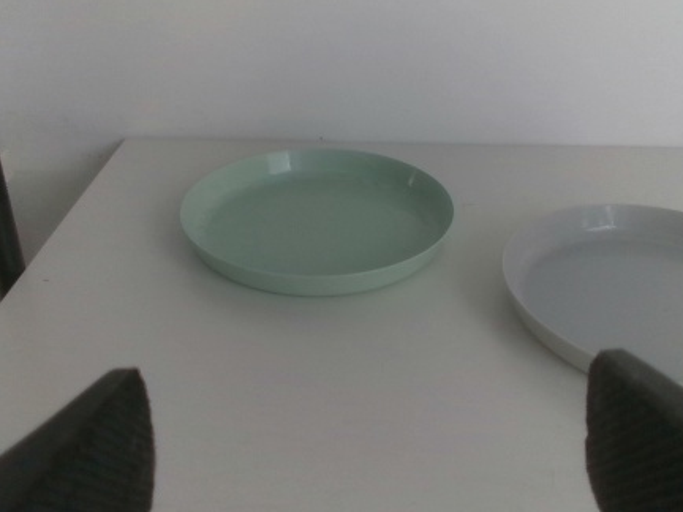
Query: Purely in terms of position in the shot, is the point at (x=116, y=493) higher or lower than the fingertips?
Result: The point at (x=116, y=493) is lower in the shot.
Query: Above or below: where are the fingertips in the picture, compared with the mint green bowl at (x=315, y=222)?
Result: The fingertips appear below the mint green bowl at (x=315, y=222) in the picture.
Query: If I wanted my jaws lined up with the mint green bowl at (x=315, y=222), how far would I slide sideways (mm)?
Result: From here, 31 mm left.
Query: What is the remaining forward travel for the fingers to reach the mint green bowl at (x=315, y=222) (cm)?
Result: Looks like 39.4 cm.
